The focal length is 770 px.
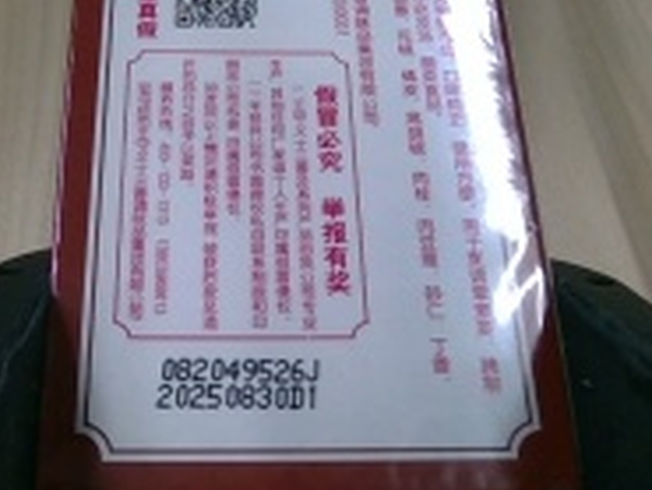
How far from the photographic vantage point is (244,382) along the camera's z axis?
0.074 m

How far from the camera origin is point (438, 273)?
0.265 feet

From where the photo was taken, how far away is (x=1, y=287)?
74 millimetres

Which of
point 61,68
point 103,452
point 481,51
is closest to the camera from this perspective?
point 103,452

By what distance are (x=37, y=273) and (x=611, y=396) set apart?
0.057 metres

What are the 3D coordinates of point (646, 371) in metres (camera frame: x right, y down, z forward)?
(0.027, 0.011, 0.070)

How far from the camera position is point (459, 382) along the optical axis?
7.7cm

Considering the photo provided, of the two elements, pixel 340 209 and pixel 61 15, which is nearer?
pixel 340 209

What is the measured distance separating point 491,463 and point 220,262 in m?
0.032

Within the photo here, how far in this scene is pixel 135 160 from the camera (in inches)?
3.19

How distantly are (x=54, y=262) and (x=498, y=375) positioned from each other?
0.150ft

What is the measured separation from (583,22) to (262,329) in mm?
162

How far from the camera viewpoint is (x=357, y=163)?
84 mm

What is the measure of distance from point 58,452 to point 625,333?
0.054 m

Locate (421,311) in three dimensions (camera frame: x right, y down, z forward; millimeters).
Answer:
(9, 7, 79)

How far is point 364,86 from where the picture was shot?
3.48 inches

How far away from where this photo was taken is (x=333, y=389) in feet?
0.245

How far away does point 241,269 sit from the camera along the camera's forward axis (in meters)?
0.078

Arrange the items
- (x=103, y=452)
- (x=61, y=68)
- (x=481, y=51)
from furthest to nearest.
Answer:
1. (x=61, y=68)
2. (x=481, y=51)
3. (x=103, y=452)

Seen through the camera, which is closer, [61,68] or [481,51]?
[481,51]

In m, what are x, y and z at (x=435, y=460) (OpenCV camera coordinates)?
(0.010, 0.020, 0.074)
